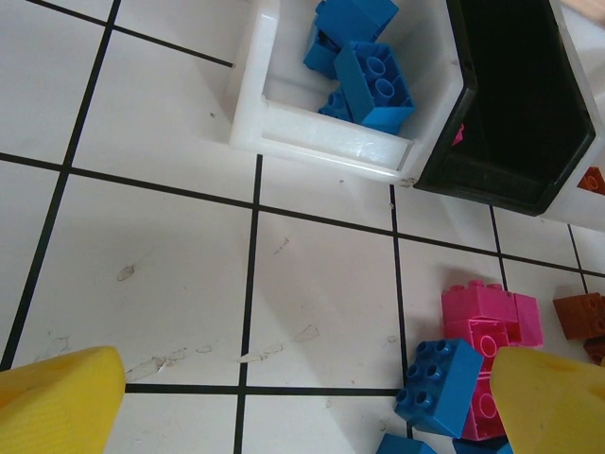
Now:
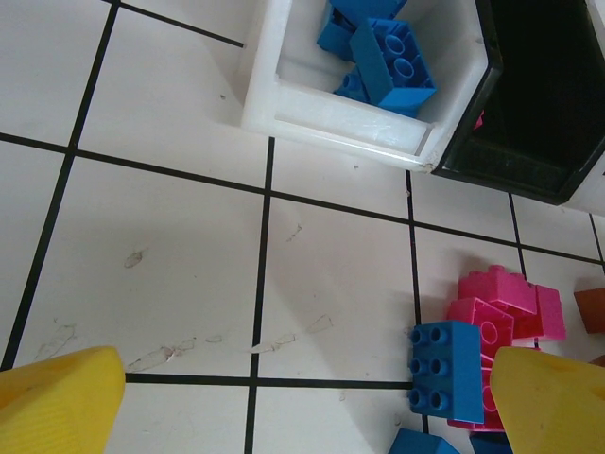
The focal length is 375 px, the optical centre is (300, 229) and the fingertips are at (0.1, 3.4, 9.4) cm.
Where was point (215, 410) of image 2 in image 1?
[204, 419]
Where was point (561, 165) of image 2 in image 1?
[538, 178]
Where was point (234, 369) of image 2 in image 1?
[224, 378]
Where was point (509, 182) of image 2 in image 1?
[489, 194]
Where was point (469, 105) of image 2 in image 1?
[447, 123]
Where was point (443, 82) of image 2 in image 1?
[422, 101]
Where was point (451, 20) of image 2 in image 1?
[429, 42]
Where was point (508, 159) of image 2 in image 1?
[486, 173]
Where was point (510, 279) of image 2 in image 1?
[490, 292]
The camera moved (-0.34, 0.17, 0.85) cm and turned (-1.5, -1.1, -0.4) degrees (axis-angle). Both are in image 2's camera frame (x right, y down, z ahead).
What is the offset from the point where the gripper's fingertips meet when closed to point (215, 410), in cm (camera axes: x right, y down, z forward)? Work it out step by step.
In image 1: (204, 419)
Lens distortion: small
With the camera's turn undone = (204, 419) rotated by (1.5, 1.1, 0.4) degrees = (212, 405)
Parallax in y = 405 - 410 = -5 px, too small to triangulate
Estimated depth ~ 16.8 cm
Right of the camera = (x - centre x) * depth / focal length = (215 - 300) * 16.8 / 375 = -3.8 cm
Down from the camera = (y - centre y) * depth / focal length = (410 - 229) * 16.8 / 375 = 8.1 cm
From the fingertips = (right, down, depth) - fingertips = (-3.8, 8.1, 16.8) - (0.1, 3.4, 9.4) = (-3.9, 4.7, 7.4) cm
Between the fingers? no
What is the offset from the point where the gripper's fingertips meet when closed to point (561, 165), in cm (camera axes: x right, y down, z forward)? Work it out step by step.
In image 1: (538, 178)
Lens distortion: small, but there's too little parallax to triangulate reliably
Estimated depth ~ 25.8 cm
Right of the camera ~ 18.2 cm
Down from the camera ~ -4.5 cm
From the fingertips = (right, down, depth) - fingertips = (18.2, -4.5, 25.8) - (0.1, 3.4, 9.4) = (18.1, -7.9, 16.4) cm
Between the fingers? no
